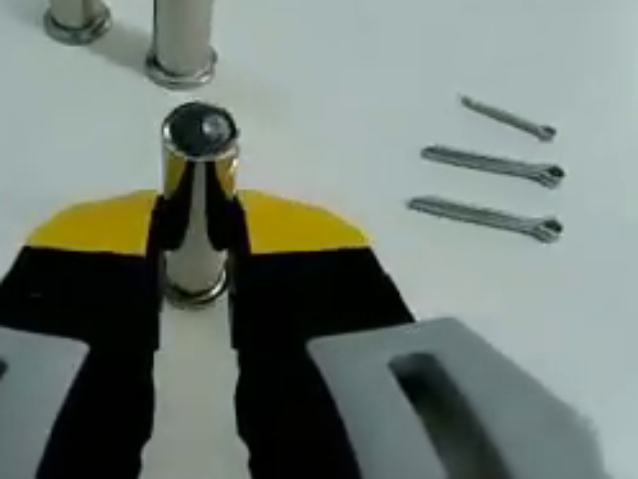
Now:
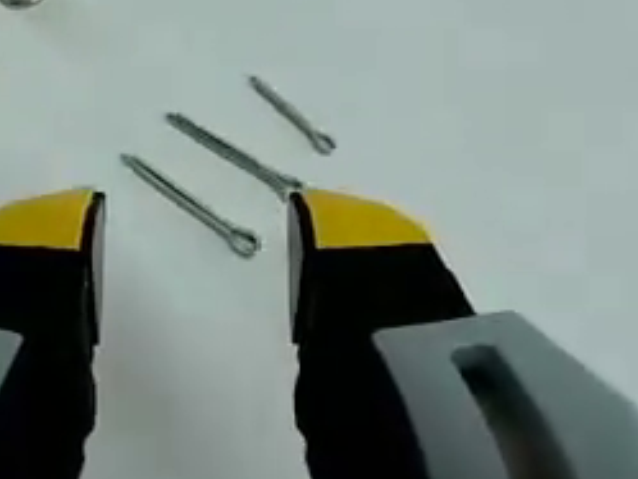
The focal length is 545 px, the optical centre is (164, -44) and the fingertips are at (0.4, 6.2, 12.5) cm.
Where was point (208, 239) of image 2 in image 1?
[516, 239]
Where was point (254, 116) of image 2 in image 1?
[482, 128]
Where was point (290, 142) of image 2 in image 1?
[521, 140]
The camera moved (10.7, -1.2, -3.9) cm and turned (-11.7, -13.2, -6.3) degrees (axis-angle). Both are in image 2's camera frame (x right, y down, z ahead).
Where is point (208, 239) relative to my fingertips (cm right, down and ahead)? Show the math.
Match in image 1: (516, 239)
Lens distortion: too large to triangulate
Depth by eye ≈ 14.7 cm
Right of the camera ≈ 1.3 cm
Down from the camera ≈ 8.5 cm
From the fingertips = (right, down, depth) − fingertips = (1.3, 8.5, 14.7) − (0.4, 6.2, 12.5) = (0.9, 2.3, 2.2) cm
Between the fingers? no
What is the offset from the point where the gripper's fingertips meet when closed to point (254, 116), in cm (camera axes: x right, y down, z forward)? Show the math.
Match in image 1: (482, 128)
Lens distortion: too large to triangulate
Depth by eye ≈ 17.7 cm
Right of the camera ≈ 3.1 cm
Down from the camera ≈ 5.4 cm
From the fingertips = (right, down, depth) − fingertips = (3.1, 5.4, 17.7) − (0.4, 6.2, 12.5) = (2.7, -0.8, 5.2) cm
Between the fingers? no
